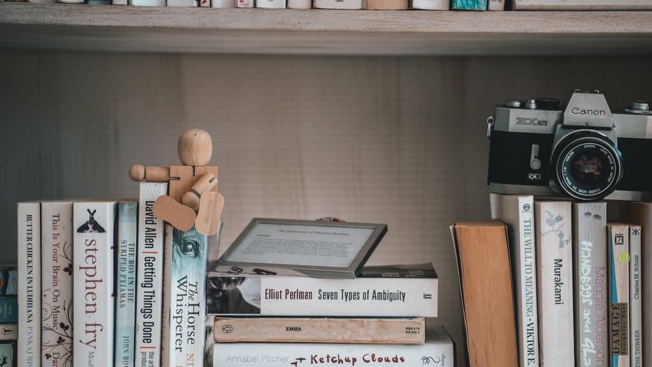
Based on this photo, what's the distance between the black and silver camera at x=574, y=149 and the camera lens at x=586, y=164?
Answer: 0.017 metres
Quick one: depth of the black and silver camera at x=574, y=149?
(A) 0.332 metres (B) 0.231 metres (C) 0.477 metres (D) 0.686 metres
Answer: (D) 0.686 metres
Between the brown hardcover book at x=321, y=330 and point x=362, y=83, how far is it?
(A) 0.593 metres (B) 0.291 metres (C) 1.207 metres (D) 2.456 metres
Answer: (B) 0.291 metres
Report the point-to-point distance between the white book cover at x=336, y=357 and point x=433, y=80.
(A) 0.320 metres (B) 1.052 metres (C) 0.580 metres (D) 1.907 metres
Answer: (A) 0.320 metres
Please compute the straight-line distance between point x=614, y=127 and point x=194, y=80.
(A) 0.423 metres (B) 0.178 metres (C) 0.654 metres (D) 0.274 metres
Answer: (A) 0.423 metres
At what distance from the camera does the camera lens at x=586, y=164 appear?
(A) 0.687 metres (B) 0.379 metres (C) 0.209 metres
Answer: (A) 0.687 metres
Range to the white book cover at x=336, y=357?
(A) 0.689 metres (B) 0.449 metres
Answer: (A) 0.689 metres
